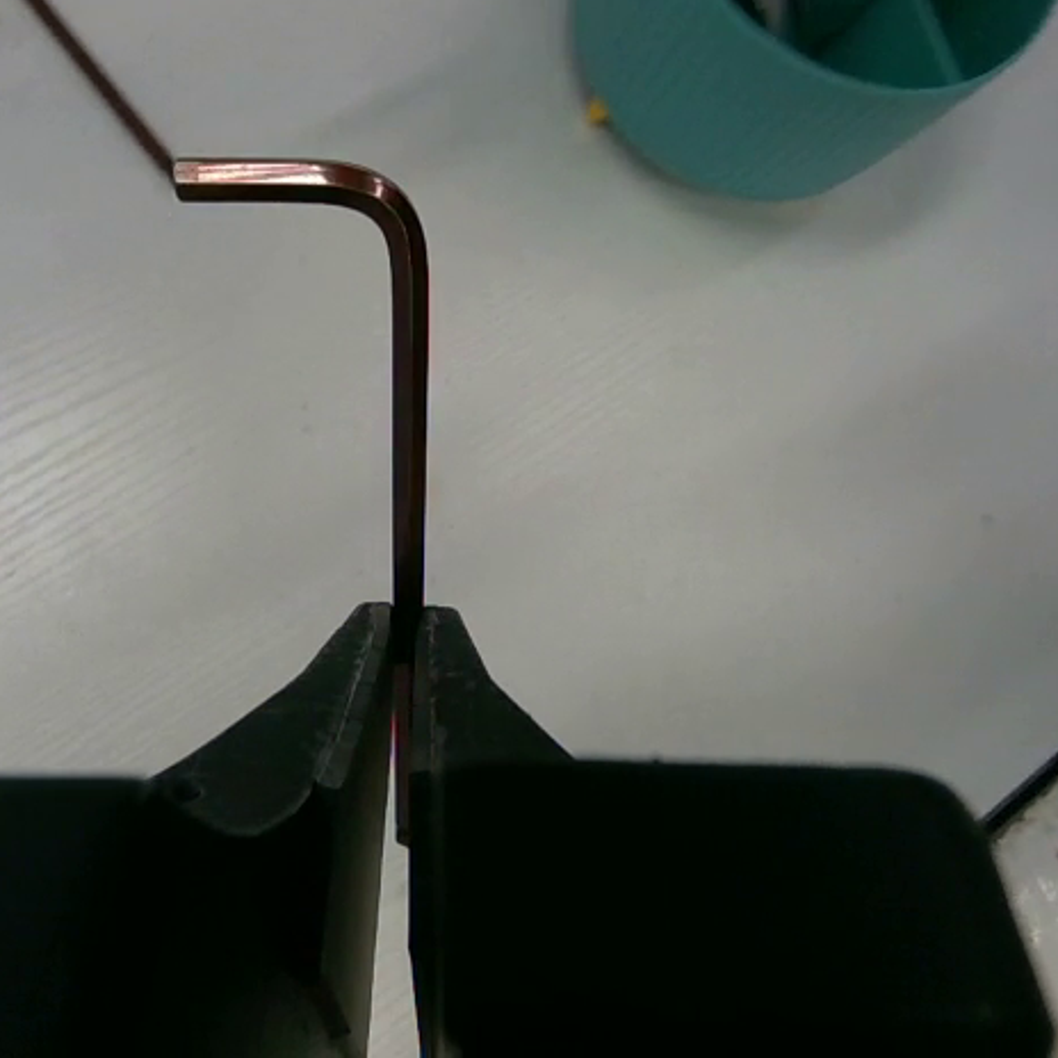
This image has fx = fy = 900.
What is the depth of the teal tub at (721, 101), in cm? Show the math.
Actual size ≈ 12.9 cm
Opposite edges: (582, 83), (986, 83)
Apparent size = 986 - 582 = 404 px
Distance from the camera = focal length * actual size / apparent size = 900 * 12.9 / 404 = 28.7 cm
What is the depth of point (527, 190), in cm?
33.5
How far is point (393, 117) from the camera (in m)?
0.327
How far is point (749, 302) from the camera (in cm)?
34.9
